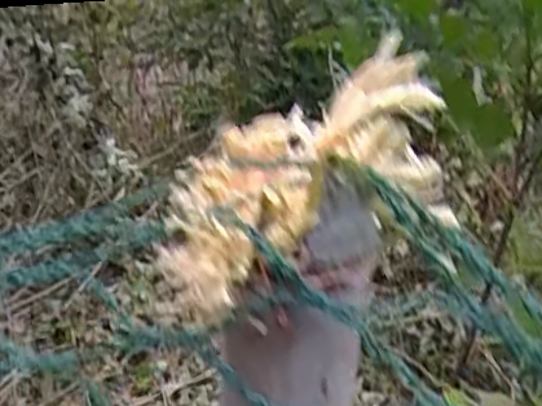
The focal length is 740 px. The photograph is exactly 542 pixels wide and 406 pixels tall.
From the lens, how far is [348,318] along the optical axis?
15.5cm

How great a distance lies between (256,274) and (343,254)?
1.9 centimetres

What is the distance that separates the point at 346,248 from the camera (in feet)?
0.51

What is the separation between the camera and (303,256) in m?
0.15

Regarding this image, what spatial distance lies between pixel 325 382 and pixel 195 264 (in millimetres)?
38

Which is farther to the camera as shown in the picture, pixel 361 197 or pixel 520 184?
pixel 520 184

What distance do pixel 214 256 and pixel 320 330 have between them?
0.03 metres

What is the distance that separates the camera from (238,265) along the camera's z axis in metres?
0.15

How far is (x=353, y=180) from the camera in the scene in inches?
5.92

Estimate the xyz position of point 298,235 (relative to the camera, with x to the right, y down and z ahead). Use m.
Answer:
(0.005, 0.007, 0.151)

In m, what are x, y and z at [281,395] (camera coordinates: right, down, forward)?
(0.002, 0.042, 0.164)

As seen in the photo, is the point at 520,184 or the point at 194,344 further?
the point at 520,184

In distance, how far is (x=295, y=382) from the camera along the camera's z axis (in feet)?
0.53

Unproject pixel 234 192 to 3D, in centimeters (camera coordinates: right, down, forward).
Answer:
(-0.8, -0.2, 16.1)

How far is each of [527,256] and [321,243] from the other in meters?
0.86

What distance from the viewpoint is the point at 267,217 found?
0.497 ft

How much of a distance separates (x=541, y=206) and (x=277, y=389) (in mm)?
846

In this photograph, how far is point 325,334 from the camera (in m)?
0.16

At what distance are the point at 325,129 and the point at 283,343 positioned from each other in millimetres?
50

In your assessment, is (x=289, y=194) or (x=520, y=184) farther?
(x=520, y=184)

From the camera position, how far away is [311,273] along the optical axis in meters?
0.15
